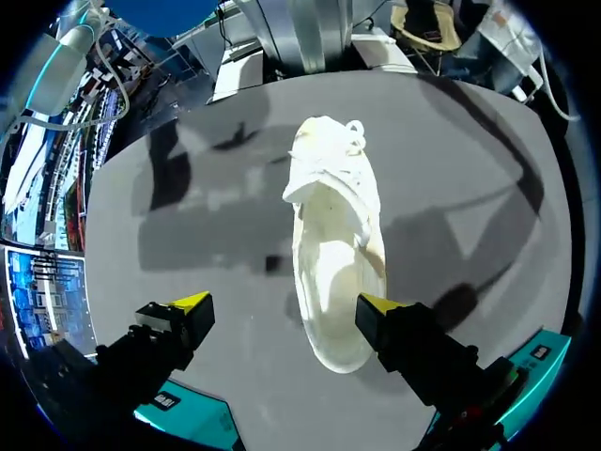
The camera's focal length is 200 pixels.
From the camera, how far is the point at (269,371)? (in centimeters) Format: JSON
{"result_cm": 24.3}
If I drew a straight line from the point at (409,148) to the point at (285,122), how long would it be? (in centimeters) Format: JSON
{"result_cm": 20.2}
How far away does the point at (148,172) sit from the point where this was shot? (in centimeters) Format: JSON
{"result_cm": 35.3}
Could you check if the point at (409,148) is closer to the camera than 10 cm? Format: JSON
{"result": false}
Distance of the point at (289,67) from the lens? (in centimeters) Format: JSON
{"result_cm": 56.8}
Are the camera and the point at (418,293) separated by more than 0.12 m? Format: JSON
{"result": true}
